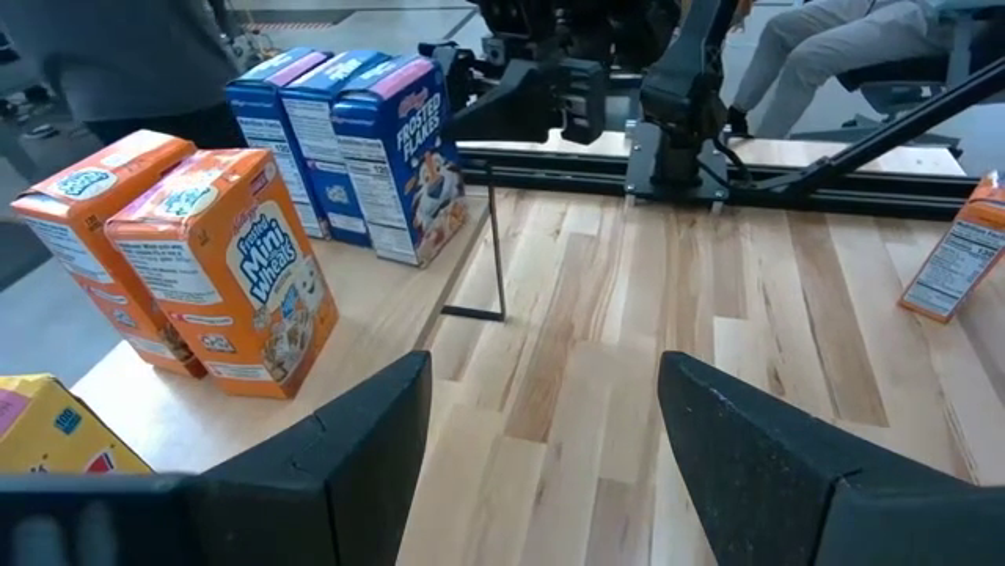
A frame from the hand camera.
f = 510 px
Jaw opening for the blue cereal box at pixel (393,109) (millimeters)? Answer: 77 millimetres
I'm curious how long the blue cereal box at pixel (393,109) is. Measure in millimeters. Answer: 133 millimetres
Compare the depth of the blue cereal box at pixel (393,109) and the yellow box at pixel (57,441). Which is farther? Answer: the blue cereal box
